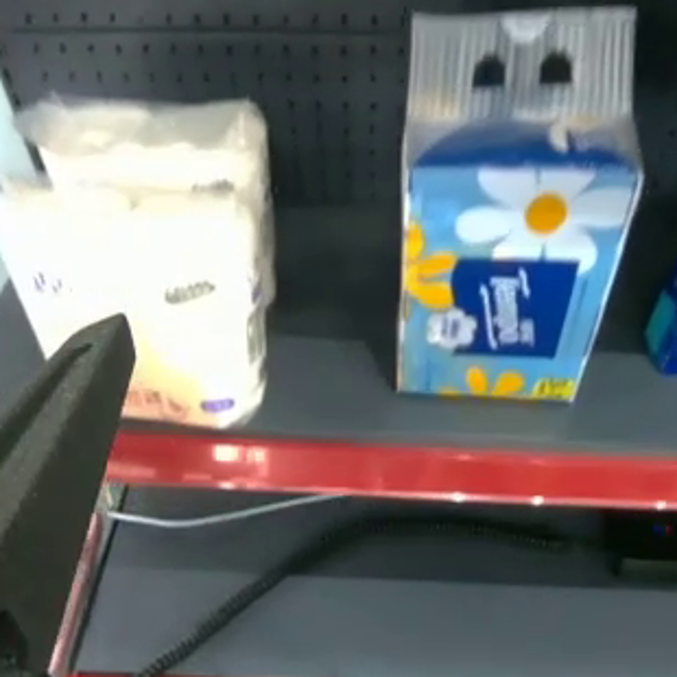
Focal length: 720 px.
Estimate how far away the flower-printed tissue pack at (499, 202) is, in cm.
41.8
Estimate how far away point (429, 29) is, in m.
0.40
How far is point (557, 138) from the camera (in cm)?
41.6
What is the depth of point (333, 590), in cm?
86.9
